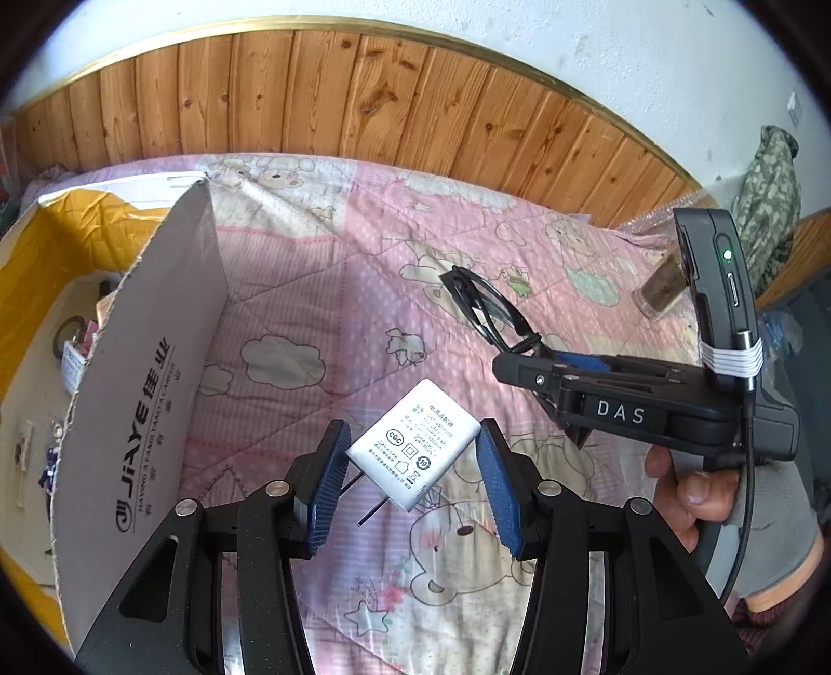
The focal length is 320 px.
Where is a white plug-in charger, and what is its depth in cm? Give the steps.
Pixel: (416, 441)
Endpoints: (384, 415), (446, 471)
Span in pixels = √((446 − 384)² + (471 − 415)²) = 84 px
Actual span ≈ 2.9 cm
Depth = focal length × actual span / span in pixels = 320 × 2.9 / 84 = 11.0 cm
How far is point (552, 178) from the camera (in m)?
0.471
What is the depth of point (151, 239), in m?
0.112
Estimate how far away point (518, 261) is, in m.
0.376
